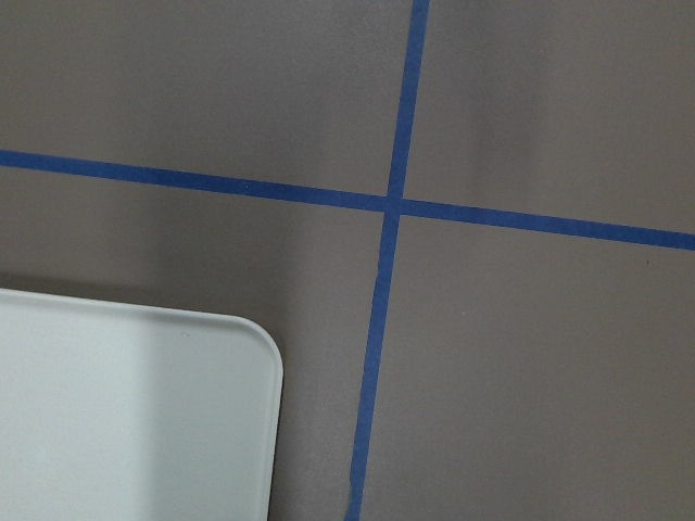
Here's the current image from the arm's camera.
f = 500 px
estimated depth of point column 78, row 370:
32.3 cm
sensor-to-point column 692, row 152 distance:
31.1 cm
depth reading for point column 608, row 21:
30.5 cm
straight-line distance point column 441, row 401 to point column 78, row 370:
23.5 cm
point column 287, row 407 to point column 311, row 448 dist:
3.2 cm
measured depth of point column 311, row 448:
32.8 cm
